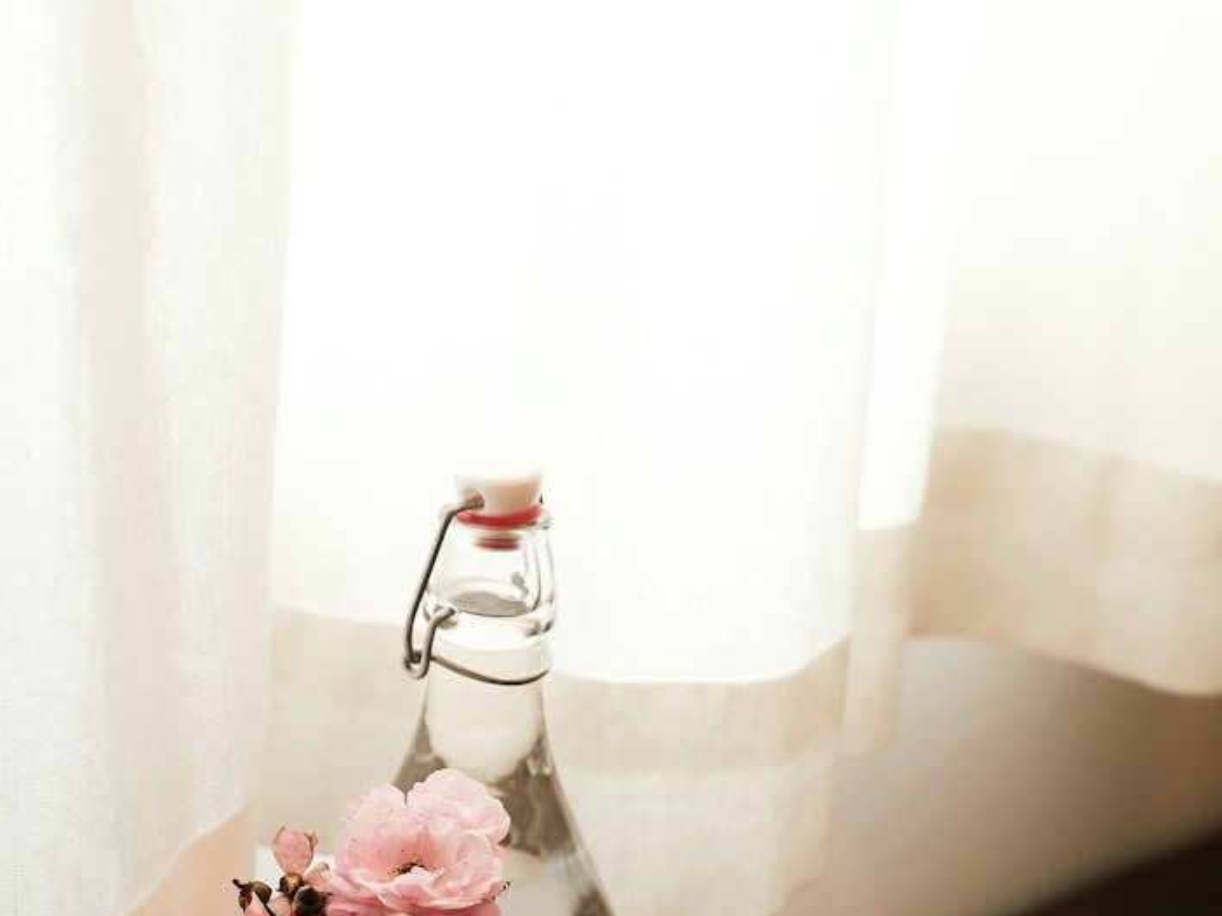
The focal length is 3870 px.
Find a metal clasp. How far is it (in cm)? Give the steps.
Pixel: (445, 610)
Edge pixels: (454, 673), (459, 496)
Span in the image = √((459 − 454)² + (673 − 496)²) = 177 px
Real span ≈ 4.9 cm
Distance = focal length × real span / span in the image = 3870 × 4.9 / 177 = 107.1 cm
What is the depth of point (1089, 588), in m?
1.33
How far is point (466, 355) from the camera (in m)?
1.12
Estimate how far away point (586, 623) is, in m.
1.15
